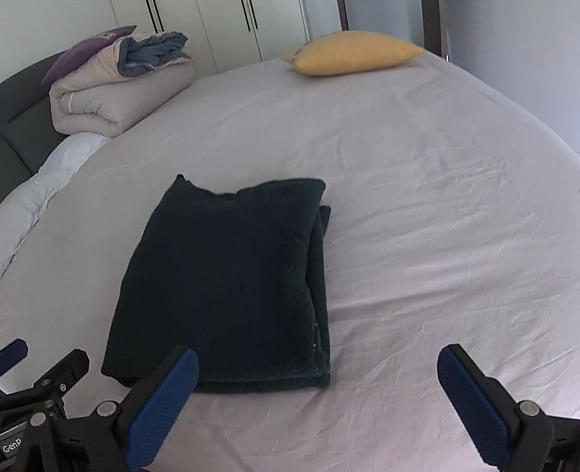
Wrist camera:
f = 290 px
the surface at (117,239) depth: 41.3 centimeters
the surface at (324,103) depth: 62.1 centimeters
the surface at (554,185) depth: 27.1 centimeters
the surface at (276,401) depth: 19.0 centimeters
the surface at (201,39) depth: 200.0 centimeters
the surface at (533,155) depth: 32.2 centimeters
